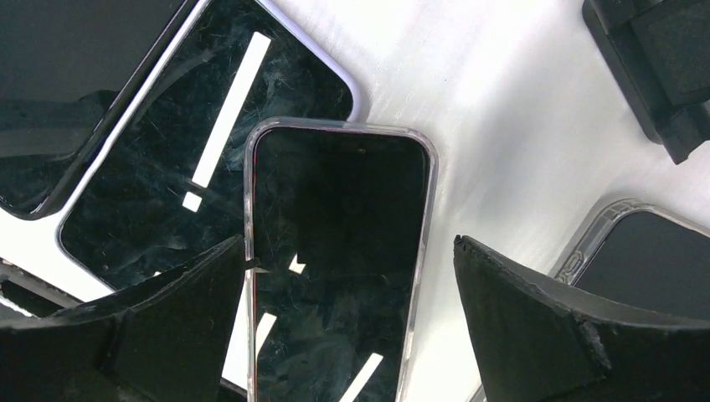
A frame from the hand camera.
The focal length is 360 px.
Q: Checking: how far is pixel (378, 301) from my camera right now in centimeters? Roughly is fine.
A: 16
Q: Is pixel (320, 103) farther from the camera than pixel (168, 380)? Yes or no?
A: Yes
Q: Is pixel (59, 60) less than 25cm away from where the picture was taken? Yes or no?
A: Yes
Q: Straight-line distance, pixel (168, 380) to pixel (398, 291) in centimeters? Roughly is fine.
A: 10
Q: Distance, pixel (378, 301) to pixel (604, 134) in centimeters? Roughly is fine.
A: 12
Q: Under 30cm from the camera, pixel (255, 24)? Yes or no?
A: Yes
